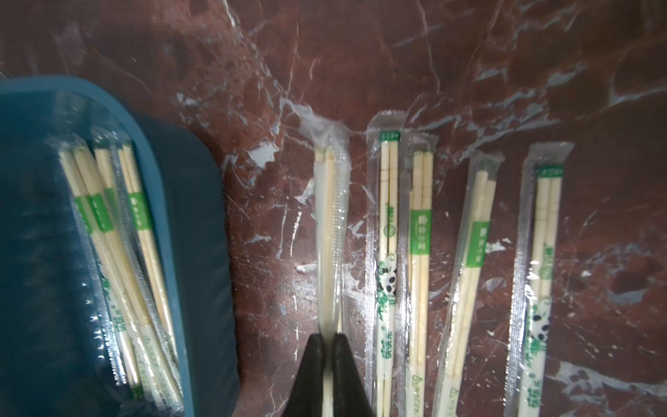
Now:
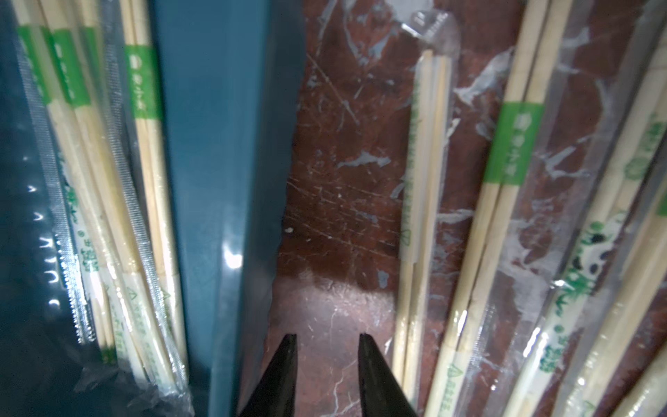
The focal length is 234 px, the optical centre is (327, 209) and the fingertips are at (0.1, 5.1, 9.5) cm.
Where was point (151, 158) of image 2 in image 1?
[149, 251]
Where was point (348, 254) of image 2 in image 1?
[260, 295]
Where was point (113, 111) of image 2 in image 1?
[125, 228]
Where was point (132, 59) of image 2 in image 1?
[132, 200]
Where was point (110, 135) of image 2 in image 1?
[125, 241]
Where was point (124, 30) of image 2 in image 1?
[126, 186]
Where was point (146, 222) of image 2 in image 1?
[151, 291]
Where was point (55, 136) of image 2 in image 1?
[95, 250]
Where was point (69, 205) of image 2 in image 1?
[105, 290]
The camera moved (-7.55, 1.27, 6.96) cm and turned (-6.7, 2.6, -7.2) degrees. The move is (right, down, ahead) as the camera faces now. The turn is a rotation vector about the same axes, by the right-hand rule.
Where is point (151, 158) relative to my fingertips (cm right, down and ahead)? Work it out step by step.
Match in image 1: (149, 251)
Lens distortion: small, but non-square pixels can throw off triangulation
Estimated depth: about 10.6 cm
Right of the camera = (x - centre x) * depth / focal length = (151 - 327) * 10.6 / 234 = -8.0 cm
Down from the camera = (y - centre y) * depth / focal length = (158 - 209) * 10.6 / 234 = -2.3 cm
From the fingertips = (right, down, depth) - fingertips = (-8.0, -2.3, 10.6) - (0.1, 5.1, 9.5) = (-8.1, -7.4, 1.1) cm
Between the fingers? no
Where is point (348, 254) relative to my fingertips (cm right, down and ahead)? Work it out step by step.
Match in image 1: (260, 295)
Lens distortion: small
With the camera's turn undone = (260, 295) rotated by (6.7, -2.6, 7.2) degrees = (242, 257)
Parallax in x = 242 - 348 = -106 px
Pixels from centre = 242 - 327 = -85 px
Depth = (focal length * move right - pixels from centre * move ahead) / parallax = (234 * (-7.55) - (-85) * 6.96) / (-106) = (-1766.7 - (-591.6)) / (-106) = -1175.1 / (-106) = 11.1 cm
Right of the camera = (x - centre x) * depth / focal length = (348 - 327) * 11.1 / 234 = 1.0 cm
Down from the camera = (y - centre y) * depth / focal length = (254 - 209) * 11.1 / 234 = 2.1 cm
From the fingertips = (right, down, depth) - fingertips = (1.0, 2.1, 11.1) - (0.1, 5.1, 9.5) = (0.9, -3.0, 1.6) cm
Between the fingers? no
